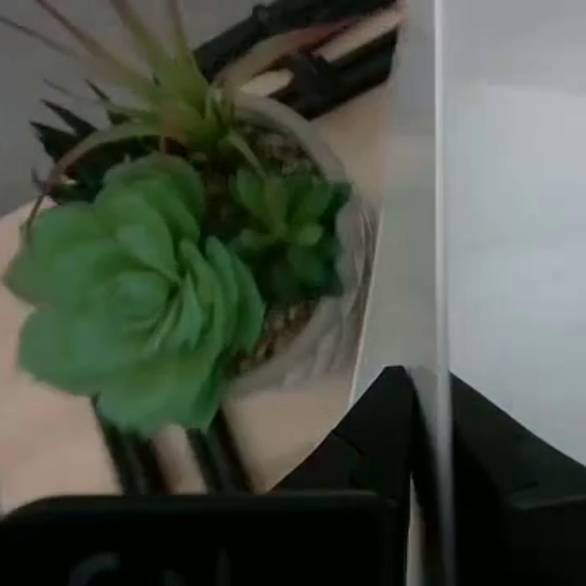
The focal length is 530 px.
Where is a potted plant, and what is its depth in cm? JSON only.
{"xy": [188, 269], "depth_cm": 18.6}
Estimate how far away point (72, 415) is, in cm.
35.7
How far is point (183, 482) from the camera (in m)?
0.336
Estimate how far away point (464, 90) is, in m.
0.172
